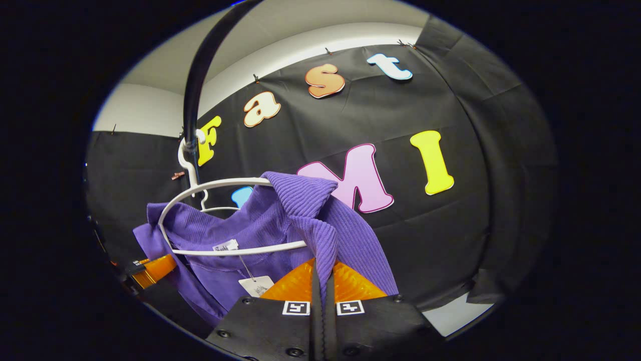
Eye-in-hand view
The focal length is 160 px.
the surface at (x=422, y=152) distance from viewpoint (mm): 548
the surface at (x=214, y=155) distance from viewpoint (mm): 789
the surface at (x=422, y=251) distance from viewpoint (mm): 542
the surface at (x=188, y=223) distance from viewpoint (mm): 178
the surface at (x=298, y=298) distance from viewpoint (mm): 72
